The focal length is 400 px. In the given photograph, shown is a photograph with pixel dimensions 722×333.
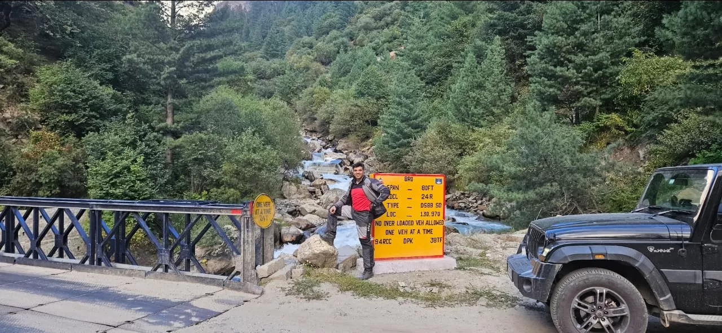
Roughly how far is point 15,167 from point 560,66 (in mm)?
29235

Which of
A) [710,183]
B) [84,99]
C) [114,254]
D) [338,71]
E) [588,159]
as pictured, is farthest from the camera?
[338,71]

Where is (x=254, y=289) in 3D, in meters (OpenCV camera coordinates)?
(-1.63, 1.89, 6.11)

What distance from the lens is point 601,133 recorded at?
73.6 feet

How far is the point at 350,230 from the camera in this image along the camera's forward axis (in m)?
21.0

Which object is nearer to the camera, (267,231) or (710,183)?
(710,183)

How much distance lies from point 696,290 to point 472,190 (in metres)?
17.0

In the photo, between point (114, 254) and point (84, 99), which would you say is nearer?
point (114, 254)

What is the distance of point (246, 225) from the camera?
623cm

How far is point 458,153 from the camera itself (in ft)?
102

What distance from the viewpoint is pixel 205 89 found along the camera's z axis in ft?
86.5

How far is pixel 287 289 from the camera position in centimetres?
621

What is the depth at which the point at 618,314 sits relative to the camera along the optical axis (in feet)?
13.6

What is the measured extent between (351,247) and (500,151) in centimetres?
1384

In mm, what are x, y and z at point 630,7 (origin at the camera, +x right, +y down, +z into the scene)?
(15979, -9470, 23656)

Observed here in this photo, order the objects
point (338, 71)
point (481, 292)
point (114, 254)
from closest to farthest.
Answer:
point (481, 292), point (114, 254), point (338, 71)

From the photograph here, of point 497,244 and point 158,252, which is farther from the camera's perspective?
point 497,244

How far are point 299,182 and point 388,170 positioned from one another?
902cm

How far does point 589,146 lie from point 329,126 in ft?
130

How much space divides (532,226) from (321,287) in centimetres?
329

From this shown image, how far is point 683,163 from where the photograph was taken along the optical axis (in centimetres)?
1562

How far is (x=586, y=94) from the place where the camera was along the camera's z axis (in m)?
23.2

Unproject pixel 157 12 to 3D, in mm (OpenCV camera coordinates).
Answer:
(-12327, -9335, 24172)
